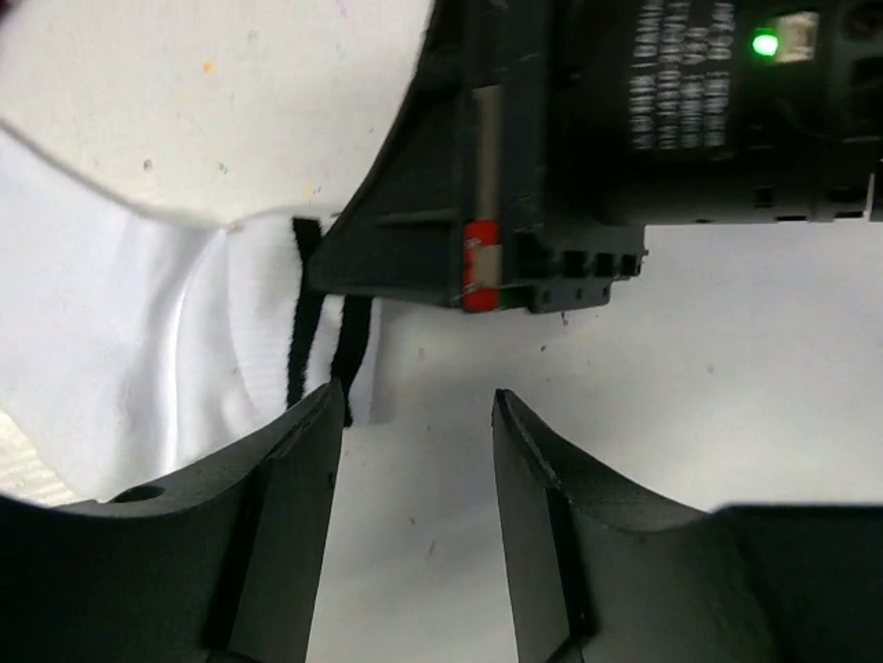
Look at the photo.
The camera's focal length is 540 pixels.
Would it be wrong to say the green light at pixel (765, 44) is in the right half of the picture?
no
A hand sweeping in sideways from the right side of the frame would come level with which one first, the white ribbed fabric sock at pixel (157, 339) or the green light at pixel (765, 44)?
the green light
